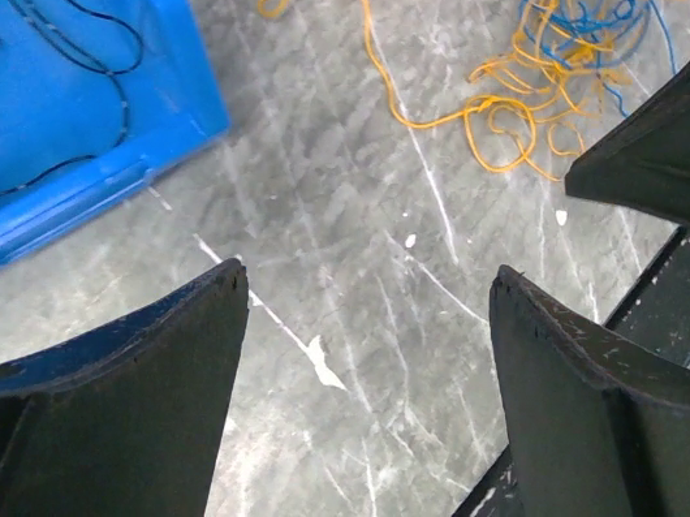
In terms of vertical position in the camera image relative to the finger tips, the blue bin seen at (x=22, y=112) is further up.
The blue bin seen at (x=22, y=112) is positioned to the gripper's left.
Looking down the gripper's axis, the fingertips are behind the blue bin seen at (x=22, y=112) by 116 millimeters.
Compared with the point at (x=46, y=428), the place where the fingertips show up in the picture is higher.
